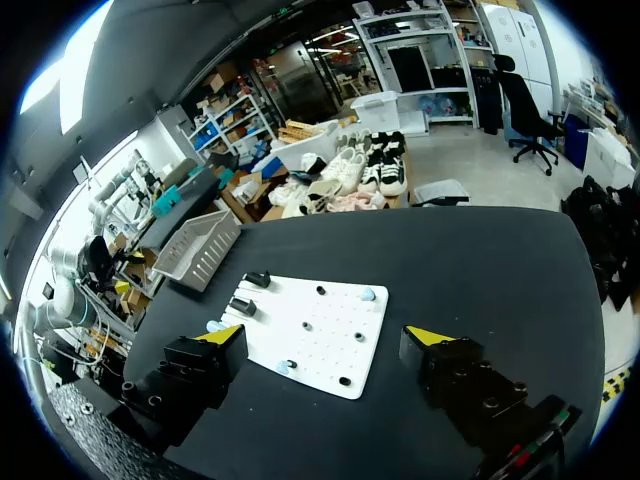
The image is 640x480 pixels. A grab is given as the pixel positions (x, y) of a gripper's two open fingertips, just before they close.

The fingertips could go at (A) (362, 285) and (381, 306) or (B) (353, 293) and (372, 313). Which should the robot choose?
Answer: A

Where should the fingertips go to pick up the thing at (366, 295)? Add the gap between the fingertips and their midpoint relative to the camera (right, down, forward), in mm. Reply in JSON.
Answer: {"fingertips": [[361, 290], [377, 305]], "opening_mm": 35, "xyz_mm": [61, 64, 281]}

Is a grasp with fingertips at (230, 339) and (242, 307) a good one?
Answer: No

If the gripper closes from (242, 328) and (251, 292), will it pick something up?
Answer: Yes

